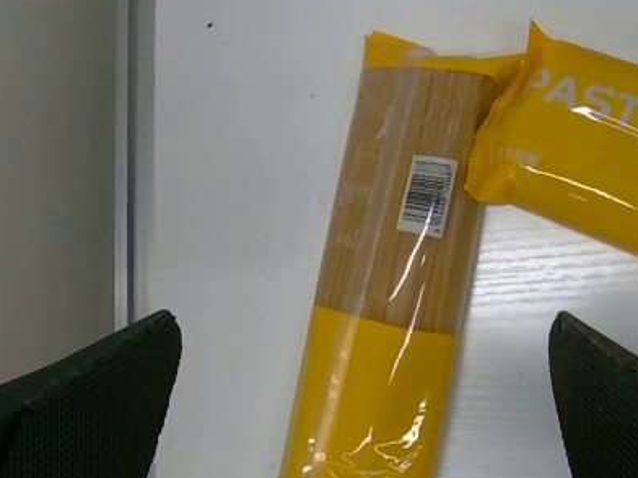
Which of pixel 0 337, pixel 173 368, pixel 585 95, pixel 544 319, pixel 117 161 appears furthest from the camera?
pixel 117 161

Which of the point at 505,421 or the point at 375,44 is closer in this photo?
the point at 505,421

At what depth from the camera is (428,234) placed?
1.004 ft

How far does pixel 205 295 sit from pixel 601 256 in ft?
0.749

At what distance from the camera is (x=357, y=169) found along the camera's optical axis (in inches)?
13.10

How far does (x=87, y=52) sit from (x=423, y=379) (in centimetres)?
32.2

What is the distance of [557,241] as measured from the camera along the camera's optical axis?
31.2 centimetres

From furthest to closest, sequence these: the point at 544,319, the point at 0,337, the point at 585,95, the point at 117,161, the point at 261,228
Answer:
the point at 117,161 > the point at 0,337 > the point at 261,228 > the point at 544,319 > the point at 585,95

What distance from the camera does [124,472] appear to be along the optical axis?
0.120 m

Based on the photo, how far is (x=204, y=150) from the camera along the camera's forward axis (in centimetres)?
40.6

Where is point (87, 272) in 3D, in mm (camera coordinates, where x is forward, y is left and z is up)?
(453, 157, -23)

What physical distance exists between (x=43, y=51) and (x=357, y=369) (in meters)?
0.287

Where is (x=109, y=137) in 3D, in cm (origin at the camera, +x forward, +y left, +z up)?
(46.9, 14.7, 7.2)

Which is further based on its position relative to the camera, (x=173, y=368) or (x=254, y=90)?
(x=254, y=90)

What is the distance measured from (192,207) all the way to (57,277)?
111 mm

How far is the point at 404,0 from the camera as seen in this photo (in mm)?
360

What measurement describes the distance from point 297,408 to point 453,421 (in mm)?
82

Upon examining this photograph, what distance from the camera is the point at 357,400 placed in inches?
12.36

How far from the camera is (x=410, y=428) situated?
1.021 ft

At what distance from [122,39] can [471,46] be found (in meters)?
0.244

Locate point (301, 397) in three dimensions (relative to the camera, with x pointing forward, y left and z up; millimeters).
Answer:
(333, 8, -82)

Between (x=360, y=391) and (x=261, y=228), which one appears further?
(x=261, y=228)

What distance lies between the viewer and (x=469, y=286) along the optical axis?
12.95 inches
